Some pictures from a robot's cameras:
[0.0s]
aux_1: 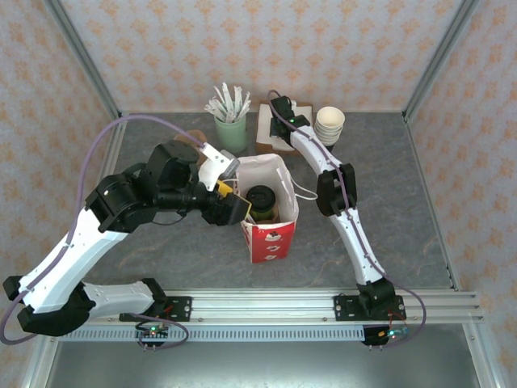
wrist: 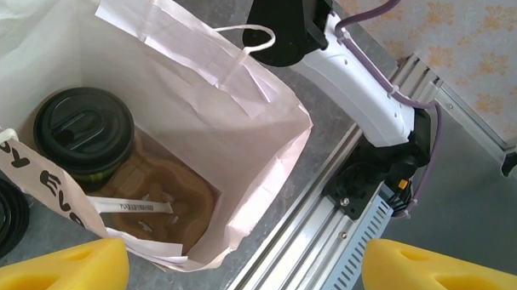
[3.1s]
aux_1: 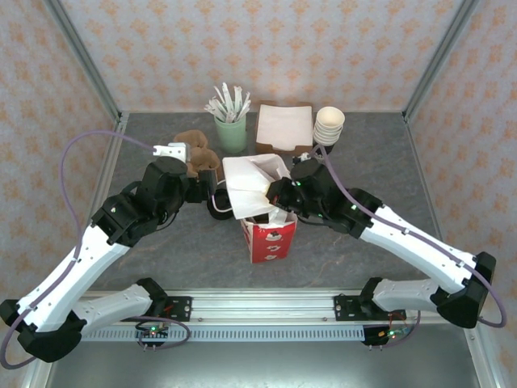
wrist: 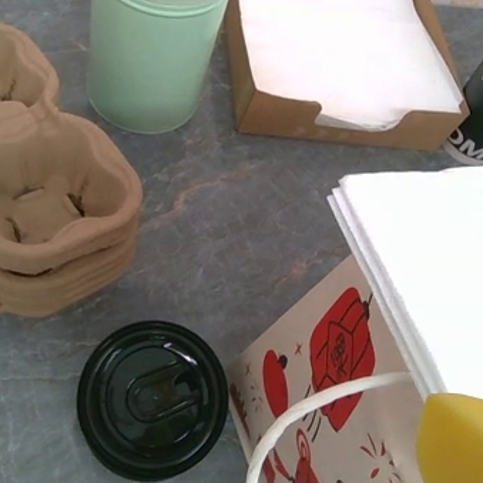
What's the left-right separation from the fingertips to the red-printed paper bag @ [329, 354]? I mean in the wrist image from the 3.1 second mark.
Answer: 6.2 cm to the right
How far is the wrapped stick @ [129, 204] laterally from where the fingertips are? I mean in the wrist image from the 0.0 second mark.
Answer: 9.6 cm to the left
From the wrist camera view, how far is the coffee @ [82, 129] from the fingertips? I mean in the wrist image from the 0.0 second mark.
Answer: 26.3 cm
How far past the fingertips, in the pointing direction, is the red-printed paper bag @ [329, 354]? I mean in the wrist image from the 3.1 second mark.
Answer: 12.3 cm
